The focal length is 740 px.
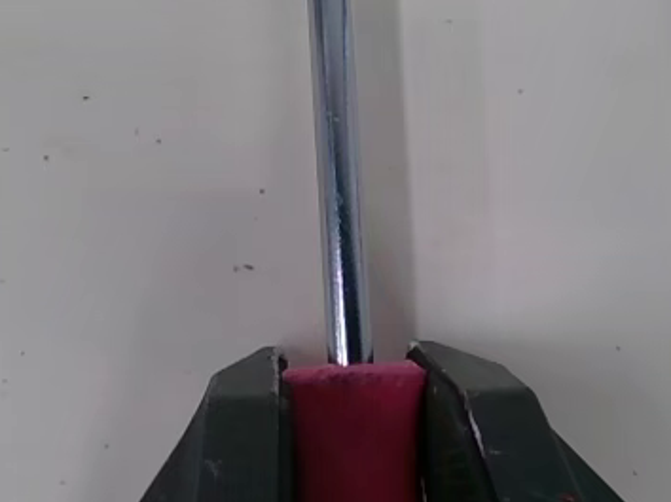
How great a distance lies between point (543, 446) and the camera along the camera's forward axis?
7.1 centimetres

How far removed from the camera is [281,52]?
0.106 meters

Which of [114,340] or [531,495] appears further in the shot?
[114,340]

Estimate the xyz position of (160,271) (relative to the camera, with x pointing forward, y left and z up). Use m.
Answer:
(0.101, 0.024, -0.003)

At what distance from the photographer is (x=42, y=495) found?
96mm

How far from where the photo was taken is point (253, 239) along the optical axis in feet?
0.333

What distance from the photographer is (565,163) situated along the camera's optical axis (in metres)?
0.105

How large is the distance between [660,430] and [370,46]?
0.065m

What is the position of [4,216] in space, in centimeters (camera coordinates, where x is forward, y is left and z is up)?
(10.2, 4.7, 0.5)

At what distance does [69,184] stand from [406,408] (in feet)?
0.183

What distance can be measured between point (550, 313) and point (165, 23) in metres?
0.067

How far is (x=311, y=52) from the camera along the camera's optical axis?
0.102 meters

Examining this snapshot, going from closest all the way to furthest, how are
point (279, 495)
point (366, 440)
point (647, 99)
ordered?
point (279, 495) → point (366, 440) → point (647, 99)

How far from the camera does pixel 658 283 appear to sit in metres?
0.103

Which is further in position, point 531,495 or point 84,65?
point 84,65

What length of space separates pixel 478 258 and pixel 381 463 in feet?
0.105

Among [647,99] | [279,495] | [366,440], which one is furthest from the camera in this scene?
[647,99]

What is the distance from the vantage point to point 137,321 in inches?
3.93

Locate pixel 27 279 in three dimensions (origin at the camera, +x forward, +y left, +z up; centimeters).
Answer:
(10.1, 4.3, -0.4)

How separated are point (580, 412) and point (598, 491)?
1.30 inches

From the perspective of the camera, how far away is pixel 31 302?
10.0cm

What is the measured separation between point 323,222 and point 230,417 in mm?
34

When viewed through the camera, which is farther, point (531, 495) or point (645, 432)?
point (645, 432)
